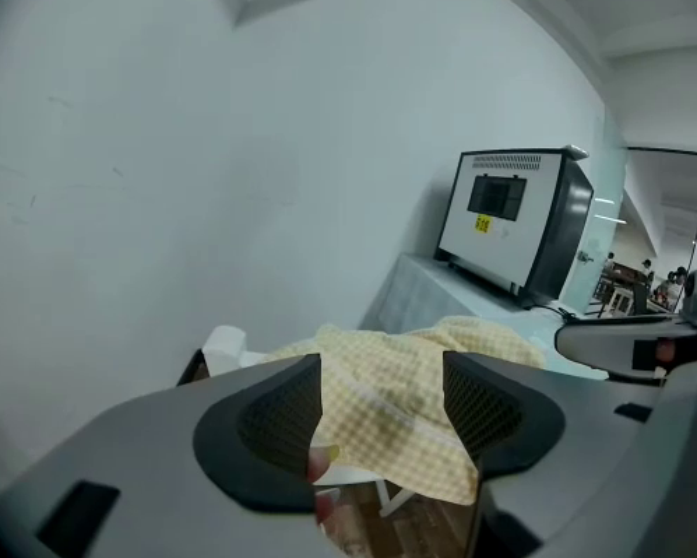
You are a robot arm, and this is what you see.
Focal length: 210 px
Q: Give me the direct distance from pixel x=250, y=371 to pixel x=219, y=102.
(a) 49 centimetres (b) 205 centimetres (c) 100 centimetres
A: c
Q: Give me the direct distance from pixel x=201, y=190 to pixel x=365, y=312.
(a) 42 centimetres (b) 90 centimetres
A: b
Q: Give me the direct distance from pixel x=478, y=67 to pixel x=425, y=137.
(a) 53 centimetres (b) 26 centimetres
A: a
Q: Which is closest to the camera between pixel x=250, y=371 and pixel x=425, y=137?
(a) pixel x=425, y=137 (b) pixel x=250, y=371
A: b
